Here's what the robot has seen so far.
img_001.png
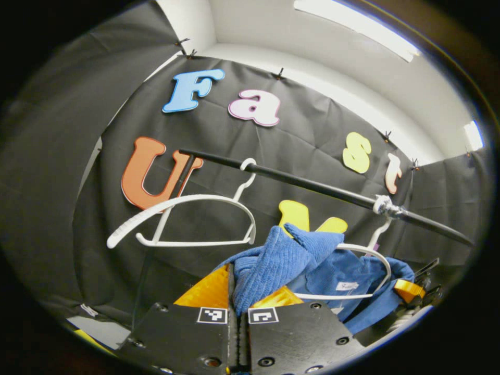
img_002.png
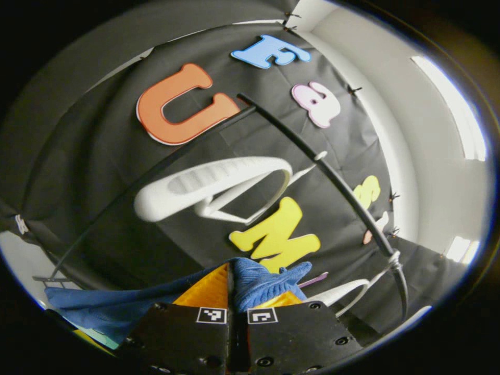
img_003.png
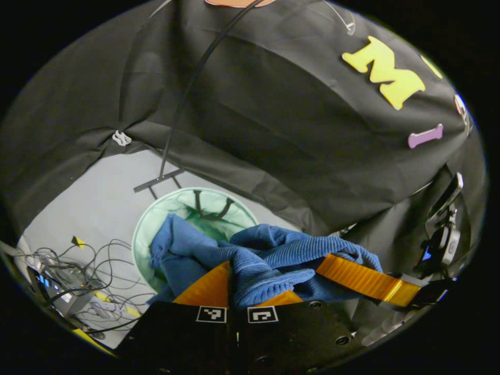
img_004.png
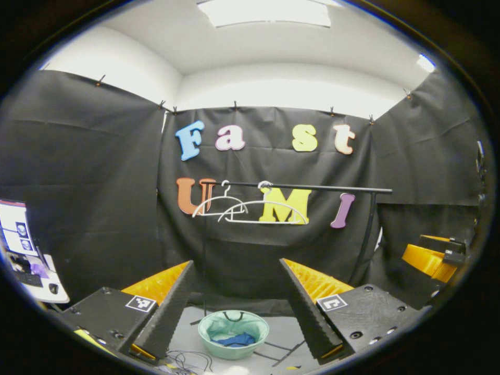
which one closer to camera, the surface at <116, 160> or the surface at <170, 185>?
the surface at <116, 160>
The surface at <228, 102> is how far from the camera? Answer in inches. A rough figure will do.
48 inches
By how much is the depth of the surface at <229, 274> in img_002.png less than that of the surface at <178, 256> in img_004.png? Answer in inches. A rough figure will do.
41 inches
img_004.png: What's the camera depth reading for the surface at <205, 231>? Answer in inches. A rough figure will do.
44 inches
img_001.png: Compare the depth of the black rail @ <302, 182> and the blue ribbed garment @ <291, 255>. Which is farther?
the black rail
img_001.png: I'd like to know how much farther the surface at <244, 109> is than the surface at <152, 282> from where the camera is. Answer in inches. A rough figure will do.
7 inches
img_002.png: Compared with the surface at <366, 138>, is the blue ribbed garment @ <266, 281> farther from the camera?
no
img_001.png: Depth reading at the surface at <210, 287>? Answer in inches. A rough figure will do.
4 inches
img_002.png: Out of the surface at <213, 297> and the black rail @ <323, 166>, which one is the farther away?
the black rail @ <323, 166>
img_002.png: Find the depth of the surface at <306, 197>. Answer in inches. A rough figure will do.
23 inches
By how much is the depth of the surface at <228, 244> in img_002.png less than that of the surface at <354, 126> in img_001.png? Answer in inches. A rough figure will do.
5 inches
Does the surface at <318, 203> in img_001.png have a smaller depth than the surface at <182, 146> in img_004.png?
yes
